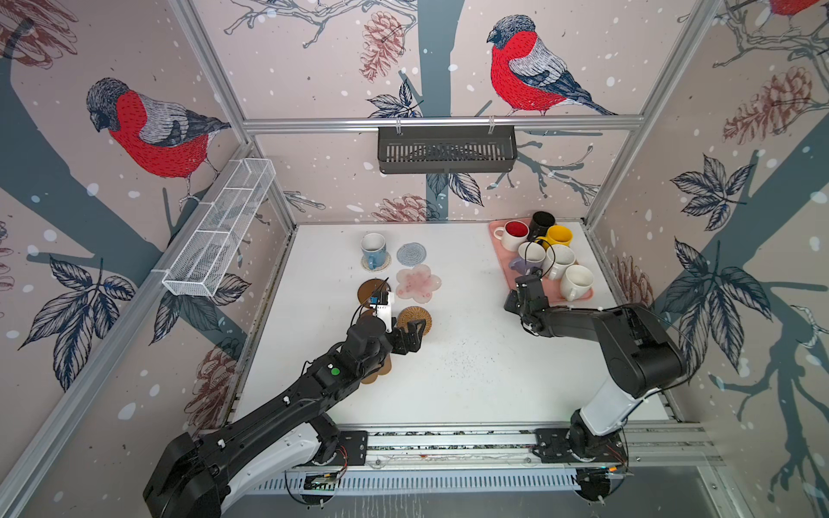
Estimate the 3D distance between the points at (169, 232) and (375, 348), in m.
0.546
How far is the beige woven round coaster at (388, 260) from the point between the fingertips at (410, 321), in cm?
36.6
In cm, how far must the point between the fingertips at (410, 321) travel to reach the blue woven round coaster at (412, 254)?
37.2
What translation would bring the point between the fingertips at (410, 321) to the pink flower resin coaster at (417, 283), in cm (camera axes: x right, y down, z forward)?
1.3, -6.9, 25.8
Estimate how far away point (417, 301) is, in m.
1.011
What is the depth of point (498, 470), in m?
0.723
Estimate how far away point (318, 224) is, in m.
1.264
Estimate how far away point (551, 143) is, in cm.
102.8
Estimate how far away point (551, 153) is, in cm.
105.4
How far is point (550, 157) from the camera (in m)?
1.070
